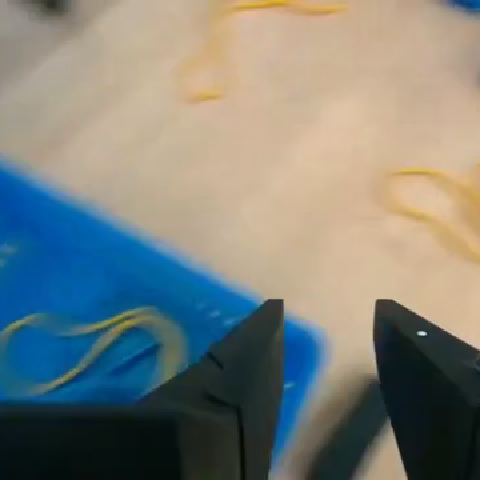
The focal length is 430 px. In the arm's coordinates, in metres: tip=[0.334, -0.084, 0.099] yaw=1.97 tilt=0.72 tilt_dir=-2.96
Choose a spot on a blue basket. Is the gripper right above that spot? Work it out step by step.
Blue basket: pixel (4, 320)
Spot straight below the gripper: (291, 344)
Error right in the image ≈ -0.121 m
Error up in the image ≈ 0.014 m
Image right, in the arm's axes = (cos(yaw), sin(yaw)) = (cos(1.97), sin(1.97)) = (-0.389, 0.921)
Image up, in the arm's axes = (-sin(yaw), cos(yaw)) = (-0.921, -0.389)
Move = error right · image right + error up · image up = -0.121 · (-0.389, 0.921) + 0.014 · (-0.921, -0.389) = (0.034, -0.117) m
New position = tip + move = (0.334, -0.084) + (0.034, -0.117) = (0.368, -0.201) m
Distance to move = √(0.034² + (-0.117)²) = 0.122 m
Lined up (within 0.02 m)? 0.122 ≥ 0.02, so no
